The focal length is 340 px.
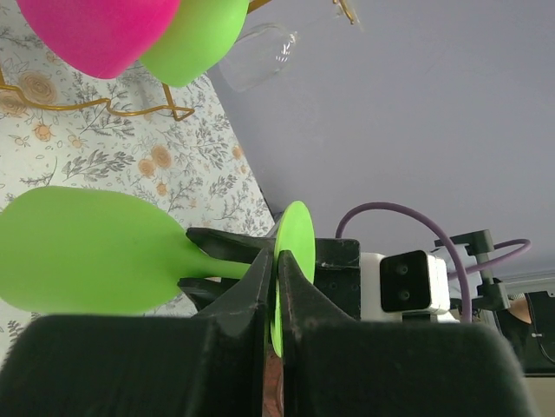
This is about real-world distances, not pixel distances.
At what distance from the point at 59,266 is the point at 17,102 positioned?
303mm

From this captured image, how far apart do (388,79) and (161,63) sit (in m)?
0.505

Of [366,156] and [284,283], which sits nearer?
[284,283]

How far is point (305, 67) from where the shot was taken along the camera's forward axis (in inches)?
28.01

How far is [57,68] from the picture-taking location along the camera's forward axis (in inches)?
16.46

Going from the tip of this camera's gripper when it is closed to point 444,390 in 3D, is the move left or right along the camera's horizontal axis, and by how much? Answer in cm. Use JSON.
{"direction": "right", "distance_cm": 1.8}

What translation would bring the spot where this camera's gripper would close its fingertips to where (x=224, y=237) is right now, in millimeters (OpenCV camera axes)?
(-27, -5, 39)

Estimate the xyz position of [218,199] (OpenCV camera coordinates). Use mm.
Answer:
(-116, -26, 639)

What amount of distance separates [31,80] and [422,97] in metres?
0.641

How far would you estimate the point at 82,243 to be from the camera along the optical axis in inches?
6.76

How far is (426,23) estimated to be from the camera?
606 mm

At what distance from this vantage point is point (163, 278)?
0.180m

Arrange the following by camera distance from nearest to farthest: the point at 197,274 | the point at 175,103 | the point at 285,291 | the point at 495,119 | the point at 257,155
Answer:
the point at 285,291
the point at 197,274
the point at 175,103
the point at 495,119
the point at 257,155

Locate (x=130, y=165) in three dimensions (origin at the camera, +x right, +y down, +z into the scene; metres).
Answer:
(-0.213, -0.068, 0.480)

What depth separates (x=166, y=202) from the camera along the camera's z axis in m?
0.523

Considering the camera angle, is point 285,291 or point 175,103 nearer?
point 285,291

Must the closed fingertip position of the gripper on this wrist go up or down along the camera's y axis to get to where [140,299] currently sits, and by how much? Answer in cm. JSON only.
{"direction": "down", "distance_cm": 2.7}

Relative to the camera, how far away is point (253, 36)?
0.417m

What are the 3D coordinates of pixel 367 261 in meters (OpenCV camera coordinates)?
(0.066, 0.037, 0.255)

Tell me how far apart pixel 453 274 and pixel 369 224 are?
0.480 metres

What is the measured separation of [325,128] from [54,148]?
53.0 cm

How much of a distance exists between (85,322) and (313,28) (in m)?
0.751

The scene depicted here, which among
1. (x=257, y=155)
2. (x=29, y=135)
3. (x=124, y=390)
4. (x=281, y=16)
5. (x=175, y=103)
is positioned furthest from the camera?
(x=257, y=155)

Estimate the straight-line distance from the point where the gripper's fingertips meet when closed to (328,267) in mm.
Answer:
93

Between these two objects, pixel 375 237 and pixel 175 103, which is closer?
pixel 175 103

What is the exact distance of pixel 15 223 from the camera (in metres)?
0.170

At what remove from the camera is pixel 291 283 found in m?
0.100
